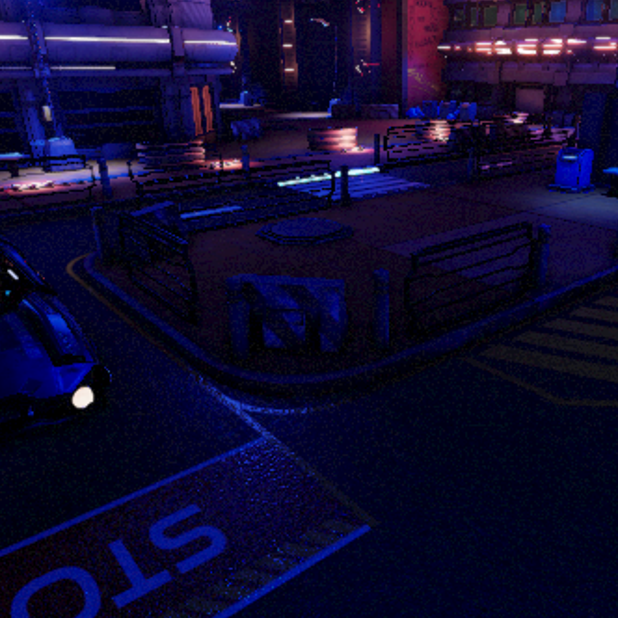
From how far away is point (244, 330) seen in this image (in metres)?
7.78

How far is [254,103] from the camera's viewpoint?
5358 centimetres

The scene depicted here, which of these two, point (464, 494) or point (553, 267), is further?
point (553, 267)

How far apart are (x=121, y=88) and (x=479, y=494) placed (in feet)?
76.2

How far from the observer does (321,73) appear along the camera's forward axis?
150ft

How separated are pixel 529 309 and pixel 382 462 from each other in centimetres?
444

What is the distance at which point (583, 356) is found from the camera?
308 inches

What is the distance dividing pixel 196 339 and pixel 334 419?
2674 mm

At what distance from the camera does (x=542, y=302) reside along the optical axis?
30.4ft

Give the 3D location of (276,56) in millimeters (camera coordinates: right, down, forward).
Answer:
(-2320, -20635, 50148)

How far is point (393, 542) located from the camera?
16.3 feet

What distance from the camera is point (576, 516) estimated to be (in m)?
5.05

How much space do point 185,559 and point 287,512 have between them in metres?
0.94

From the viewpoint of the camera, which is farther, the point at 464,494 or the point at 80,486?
the point at 80,486

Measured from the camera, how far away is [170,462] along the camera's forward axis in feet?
20.6

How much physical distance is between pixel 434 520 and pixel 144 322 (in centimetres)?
588

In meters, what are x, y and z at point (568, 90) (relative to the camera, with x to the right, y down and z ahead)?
(15.44, -12.89, 33.74)

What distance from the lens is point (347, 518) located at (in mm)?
5292

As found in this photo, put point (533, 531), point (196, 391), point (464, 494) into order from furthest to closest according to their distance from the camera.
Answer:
point (196, 391) → point (464, 494) → point (533, 531)

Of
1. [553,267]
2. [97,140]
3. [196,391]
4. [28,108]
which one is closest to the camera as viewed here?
[196,391]

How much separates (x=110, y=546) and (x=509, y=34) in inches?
1519

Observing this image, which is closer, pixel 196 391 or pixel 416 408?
pixel 416 408

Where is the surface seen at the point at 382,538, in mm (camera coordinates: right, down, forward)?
(653, 1976, 5019)
